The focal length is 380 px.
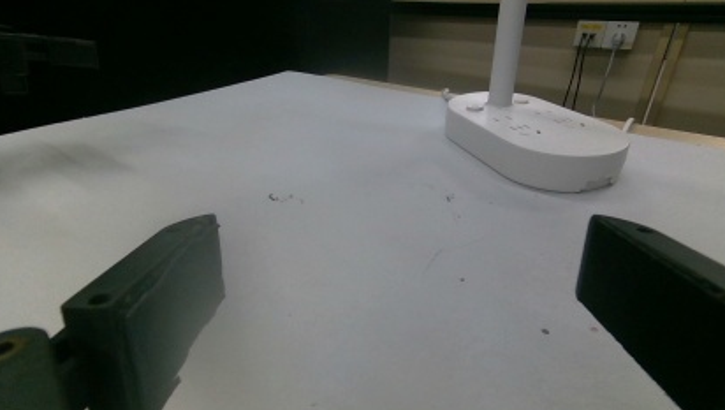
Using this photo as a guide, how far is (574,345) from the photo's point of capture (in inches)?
6.45

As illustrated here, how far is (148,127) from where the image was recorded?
44.7 centimetres

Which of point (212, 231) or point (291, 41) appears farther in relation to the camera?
point (291, 41)

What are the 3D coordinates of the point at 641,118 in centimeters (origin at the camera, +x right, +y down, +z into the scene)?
(95.0, -29.4, 128.7)

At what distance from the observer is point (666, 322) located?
67 millimetres

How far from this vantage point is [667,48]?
117.2 centimetres

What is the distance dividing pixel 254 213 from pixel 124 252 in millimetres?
82

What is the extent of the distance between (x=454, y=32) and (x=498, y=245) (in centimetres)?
152.7

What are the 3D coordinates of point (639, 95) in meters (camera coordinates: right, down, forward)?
(0.926, -0.365, 1.263)

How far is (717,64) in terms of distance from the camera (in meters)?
1.124

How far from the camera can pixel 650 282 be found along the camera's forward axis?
0.229 feet

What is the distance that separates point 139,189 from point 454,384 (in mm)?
281

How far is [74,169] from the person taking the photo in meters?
0.348

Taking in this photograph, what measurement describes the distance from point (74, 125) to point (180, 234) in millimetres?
501

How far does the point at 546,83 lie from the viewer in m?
1.407

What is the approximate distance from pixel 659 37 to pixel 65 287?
1.554 meters

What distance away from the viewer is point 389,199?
279 millimetres

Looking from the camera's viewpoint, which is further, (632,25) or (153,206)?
(632,25)

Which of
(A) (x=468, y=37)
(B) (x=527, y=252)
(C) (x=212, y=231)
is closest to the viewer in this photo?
(C) (x=212, y=231)

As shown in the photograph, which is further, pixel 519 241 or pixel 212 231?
pixel 519 241

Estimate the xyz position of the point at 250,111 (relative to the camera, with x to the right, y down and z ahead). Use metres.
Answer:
(-0.141, -0.118, 0.485)

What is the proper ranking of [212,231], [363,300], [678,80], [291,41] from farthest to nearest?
[678,80]
[291,41]
[363,300]
[212,231]

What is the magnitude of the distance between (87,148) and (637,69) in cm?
150.4
